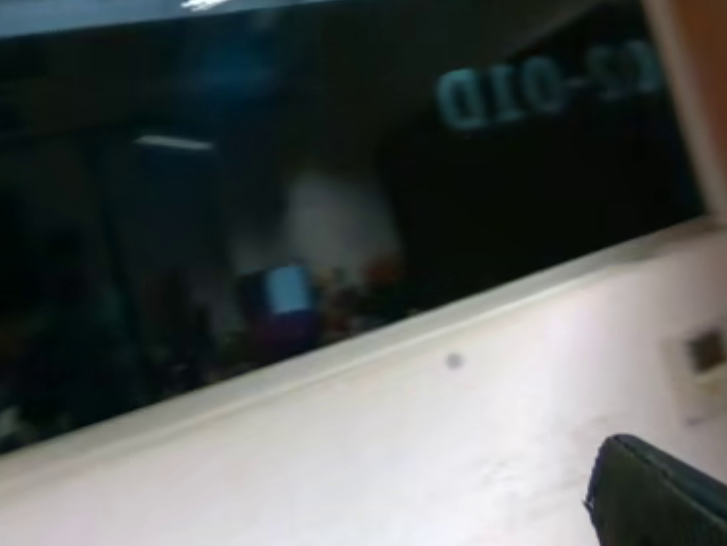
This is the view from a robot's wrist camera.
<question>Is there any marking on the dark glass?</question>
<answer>Yes, there are pale bluish characters on it that look mirrored, as if seen from behind.</answer>
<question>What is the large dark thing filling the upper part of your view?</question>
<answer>It's a dark glass window or panel with reflections in it.</answer>
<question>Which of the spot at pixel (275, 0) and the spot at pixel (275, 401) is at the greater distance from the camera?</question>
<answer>Given the spot at pixel (275, 0) and the spot at pixel (275, 401), the farther one from the lens is the spot at pixel (275, 0).</answer>
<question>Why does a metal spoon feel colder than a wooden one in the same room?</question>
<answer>Metal conducts heat away from your hand faster than wood does, so it feels colder even at the same temperature.</answer>
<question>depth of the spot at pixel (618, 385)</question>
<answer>The distance between the lens and the spot at pixel (618, 385) is 91.4 centimetres.</answer>
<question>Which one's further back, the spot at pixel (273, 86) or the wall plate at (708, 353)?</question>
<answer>Measured from the camera, the farther of the spot at pixel (273, 86) and the wall plate at (708, 353) is the wall plate at (708, 353).</answer>
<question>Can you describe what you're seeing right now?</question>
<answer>I'm looking at a blurry, tilted view of a pale wall with a long dark glass pane above it. The glass shows dim reflections of a room, and there is a dark object poking in at one corner of my view.</answer>
